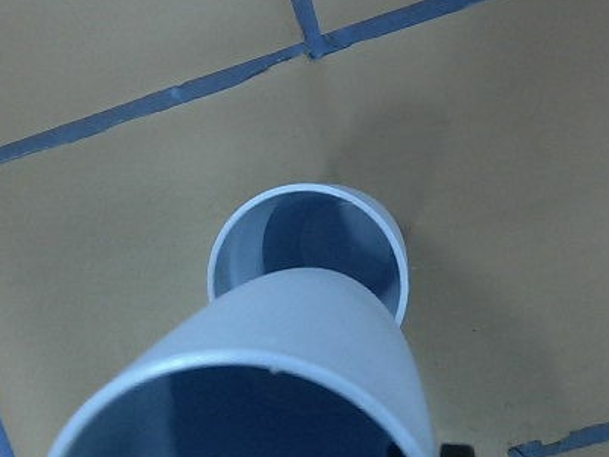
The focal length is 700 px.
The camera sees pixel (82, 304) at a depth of 40.3 cm.
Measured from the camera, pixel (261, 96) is 36.9 cm away.
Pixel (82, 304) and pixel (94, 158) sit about 8.2 cm from each other.
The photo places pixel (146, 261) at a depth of 39.2 cm.
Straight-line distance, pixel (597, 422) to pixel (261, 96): 24.6 cm.
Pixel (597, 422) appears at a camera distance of 35.4 cm.
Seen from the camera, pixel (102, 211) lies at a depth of 39.3 cm.
